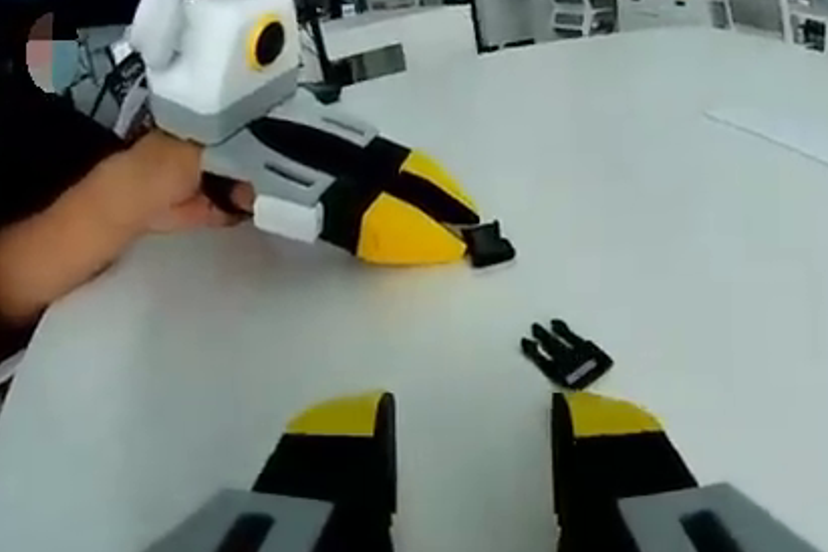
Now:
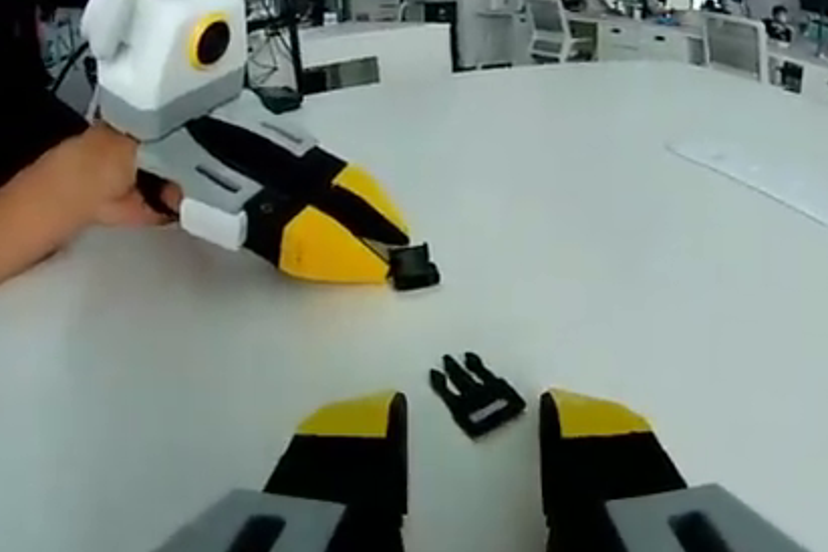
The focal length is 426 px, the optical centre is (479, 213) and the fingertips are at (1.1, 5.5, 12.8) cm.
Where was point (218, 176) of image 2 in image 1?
[289, 172]
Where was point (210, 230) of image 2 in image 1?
[285, 225]
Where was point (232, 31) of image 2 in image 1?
[286, 30]
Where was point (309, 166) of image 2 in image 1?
[374, 155]
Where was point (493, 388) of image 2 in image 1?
[582, 350]
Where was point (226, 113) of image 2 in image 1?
[284, 111]
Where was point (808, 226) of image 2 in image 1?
out of view
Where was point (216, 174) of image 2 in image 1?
[287, 170]
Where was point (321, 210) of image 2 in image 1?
[395, 196]
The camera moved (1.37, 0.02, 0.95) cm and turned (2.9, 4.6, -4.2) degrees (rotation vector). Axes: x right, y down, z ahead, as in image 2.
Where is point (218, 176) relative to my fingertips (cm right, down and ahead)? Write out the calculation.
In image 1: (289, 172)
Lens distortion: too large to triangulate
Depth: about 16.4 cm
Right of the camera: about -11.6 cm
Down from the camera: about -1.6 cm
Offset = (right, down, depth) - fingertips = (-11.6, -1.6, 16.4) - (1.1, 5.5, 12.8) = (-12.7, -7.1, 3.6) cm
If I closed now, would that point be between the fingertips? no
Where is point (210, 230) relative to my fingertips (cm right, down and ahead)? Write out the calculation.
In image 1: (285, 225)
Lens distortion: too large to triangulate
Depth: about 15.2 cm
Right of the camera: about -11.2 cm
Down from the camera: about 0.7 cm
Offset = (right, down, depth) - fingertips = (-11.2, 0.7, 15.2) - (1.1, 5.5, 12.8) = (-12.3, -4.8, 2.4) cm
If I closed now, would that point be between the fingertips? no
